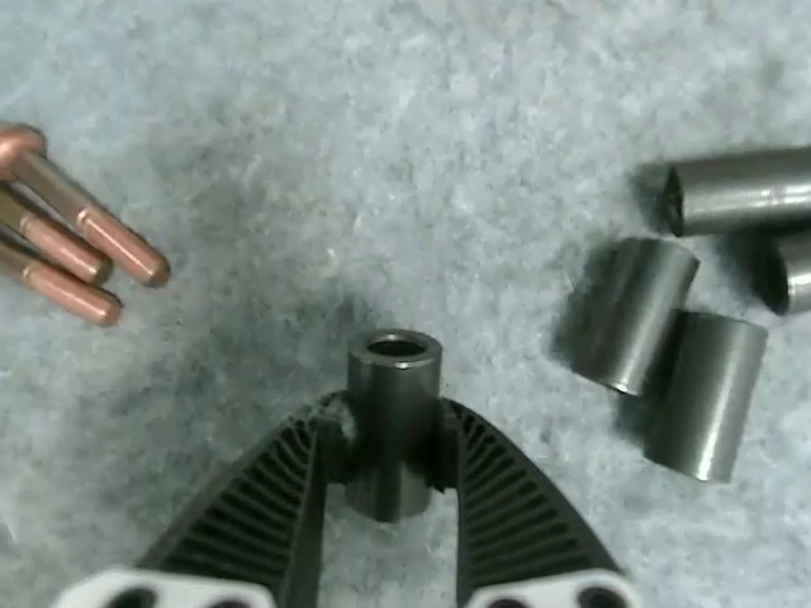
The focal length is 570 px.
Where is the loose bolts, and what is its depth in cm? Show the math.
Pixel: (83, 247)
Opposite edges: (9, 274), (90, 194)
Apparent span = √((90 - 9)² + (274 - 194)²) = 114 px
Real span ≈ 3.5 cm
Distance = focal length × real span / apparent span = 570 × 3.5 / 114 = 17.5 cm
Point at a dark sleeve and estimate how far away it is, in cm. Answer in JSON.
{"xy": [394, 380], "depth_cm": 10.5}
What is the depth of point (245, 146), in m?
0.174
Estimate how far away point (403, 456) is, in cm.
11.0
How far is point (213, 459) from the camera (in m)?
0.157
